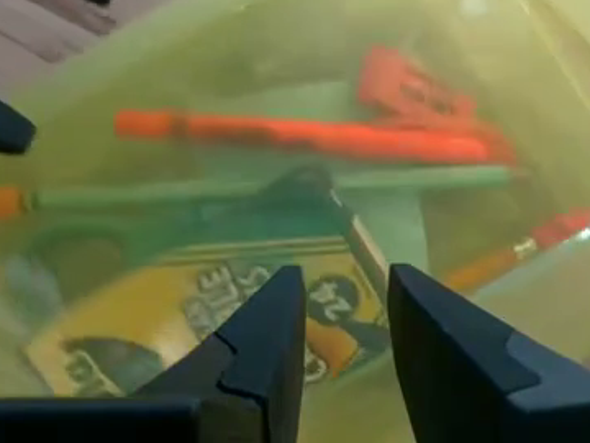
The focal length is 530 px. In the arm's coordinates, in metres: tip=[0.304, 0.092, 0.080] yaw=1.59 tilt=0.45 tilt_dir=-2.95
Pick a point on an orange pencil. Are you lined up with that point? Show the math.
Orange pencil: at (294, 137)
Spot straight below the gripper: (350, 264)
Gap right in the image: about -0.021 m
Gap up in the image: about 0.049 m
Image right, in the arm's axes = (cos(yaw), sin(yaw)) = (cos(1.59), sin(1.59)) = (-0.019, 1.000)
Image up, in the arm's axes = (-sin(yaw), cos(yaw)) = (-1.000, -0.019)
Move = gap right * image right + gap up * image up = -0.021 * (-0.019, 1.000) + 0.049 * (-1.000, -0.019) = (-0.049, -0.022) m
Target = tip + move = (0.304, 0.092) + (-0.049, -0.022) = (0.255, 0.070) m
Distance to move = sqrt((-0.049)^2 + (-0.022)^2) = 0.054 m
Lined up (within 0.02 m)? 0.054 >= 0.02, so no
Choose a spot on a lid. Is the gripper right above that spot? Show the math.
Lid: at (343, 301)
Spot straight below the gripper: (350, 264)
Gap right in the image: about -0.002 m
Gap up in the image: about -0.013 m
Image right, in the arm's axes = (cos(yaw), sin(yaw)) = (cos(1.59), sin(1.59)) = (-0.019, 1.000)
Image up, in the arm's axes = (-sin(yaw), cos(yaw)) = (-1.000, -0.019)
Move = gap right * image right + gap up * image up = -0.002 * (-0.019, 1.000) + (-0.013) * (-1.000, -0.019) = (0.013, -0.002) m
Target = tip + move = (0.304, 0.092) + (0.013, -0.002) = (0.317, 0.090) m
Distance to move = sqrt(0.013^2 + (-0.002)^2) = 0.013 m
Lined up (within 0.02 m)? 0.013 < 0.02, so yes
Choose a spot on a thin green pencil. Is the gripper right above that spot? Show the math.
Thin green pencil: at (263, 194)
Spot straight below the gripper: (350, 264)
Gap right in the image: about -0.033 m
Gap up in the image: about 0.027 m
Image right, in the arm's axes = (cos(yaw), sin(yaw)) = (cos(1.59), sin(1.59)) = (-0.019, 1.000)
Image up, in the arm's axes = (-sin(yaw), cos(yaw)) = (-1.000, -0.019)
Move = gap right * image right + gap up * image up = -0.033 * (-0.019, 1.000) + 0.027 * (-1.000, -0.019) = (-0.026, -0.034) m
Target = tip + move = (0.304, 0.092) + (-0.026, -0.034) = (0.278, 0.058) m
Distance to move = sqrt((-0.026)^2 + (-0.034)^2) = 0.043 m
Lined up (within 0.02 m)? 0.043 >= 0.02, so no
